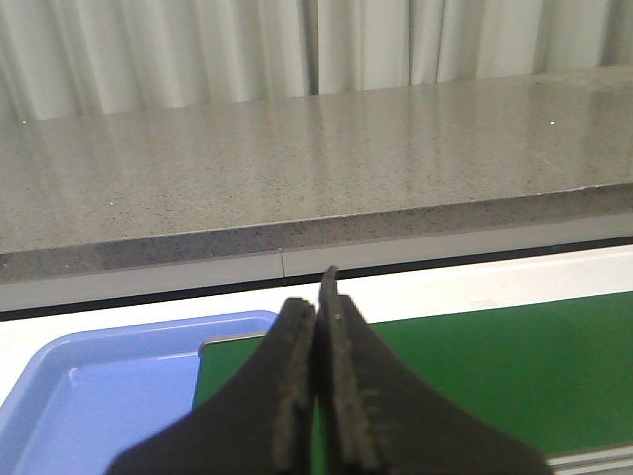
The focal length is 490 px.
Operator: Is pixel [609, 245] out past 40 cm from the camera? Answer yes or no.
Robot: yes
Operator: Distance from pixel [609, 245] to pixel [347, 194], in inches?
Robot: Close to 14.0 in.
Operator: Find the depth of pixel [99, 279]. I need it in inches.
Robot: It's 24.0 in away.
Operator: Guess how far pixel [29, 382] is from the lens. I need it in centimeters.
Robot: Approximately 47.7 cm.
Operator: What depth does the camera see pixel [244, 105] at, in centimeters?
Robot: 113.6 cm, roughly.
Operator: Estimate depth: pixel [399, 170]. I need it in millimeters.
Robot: That's 707 mm.
